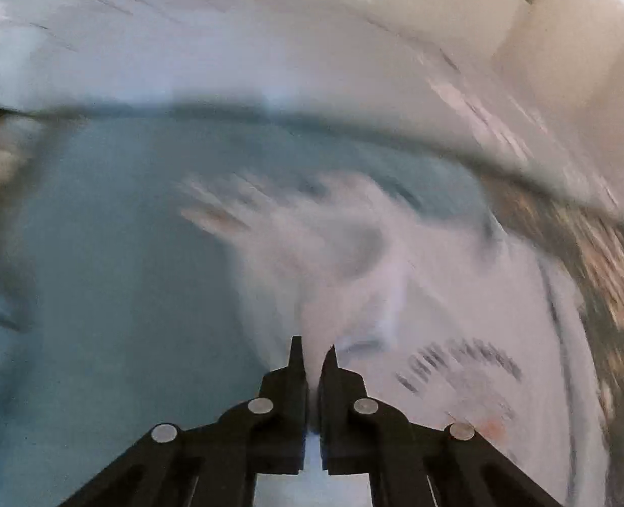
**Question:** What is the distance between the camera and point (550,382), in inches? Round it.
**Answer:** Seen from the camera, point (550,382) lies at a depth of 8in.

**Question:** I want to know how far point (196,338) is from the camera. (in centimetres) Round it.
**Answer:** Relative to the camera, point (196,338) sits at a depth of 19cm.

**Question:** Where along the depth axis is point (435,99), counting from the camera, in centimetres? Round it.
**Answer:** In this image, the depth of point (435,99) is roughly 39cm.

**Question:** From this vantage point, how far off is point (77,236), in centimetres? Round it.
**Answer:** The distance from the camera to point (77,236) is 21cm.

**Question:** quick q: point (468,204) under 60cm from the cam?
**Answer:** Yep.

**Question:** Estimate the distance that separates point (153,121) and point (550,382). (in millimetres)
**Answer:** As the crow flies, point (153,121) to point (550,382) is 525mm.

